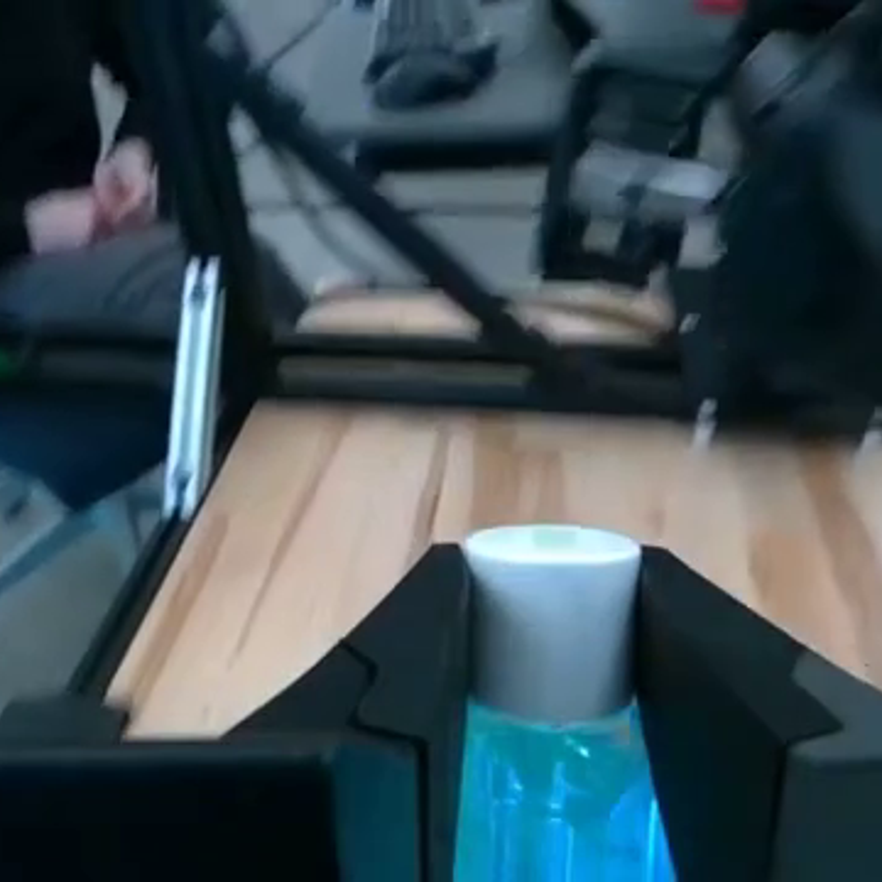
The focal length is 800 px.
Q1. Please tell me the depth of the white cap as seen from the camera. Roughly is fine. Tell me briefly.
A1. 89 mm from the camera.

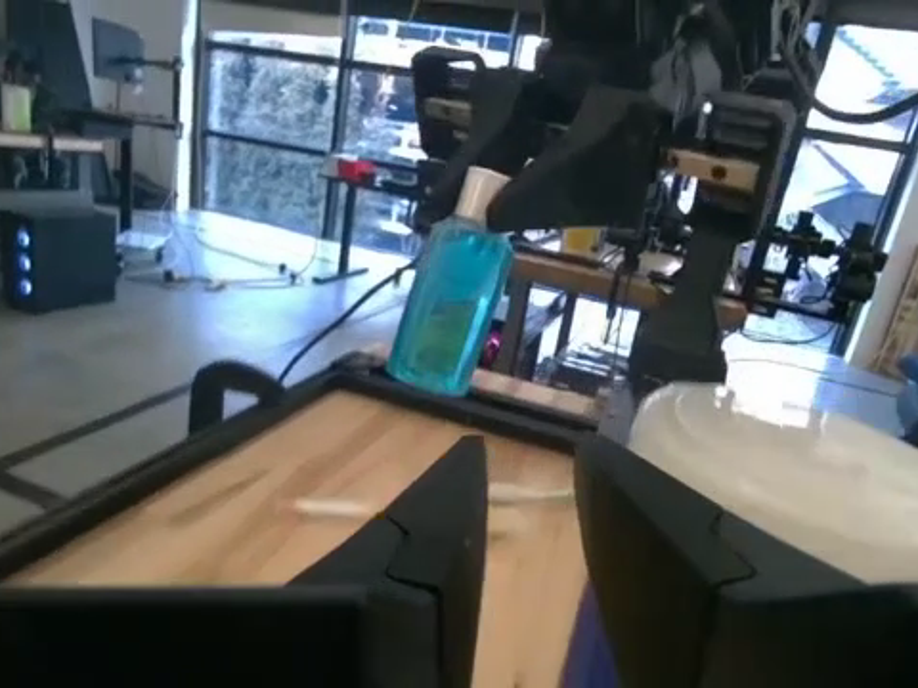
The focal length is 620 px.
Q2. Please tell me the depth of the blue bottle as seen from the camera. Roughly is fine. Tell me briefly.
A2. 243 mm from the camera.

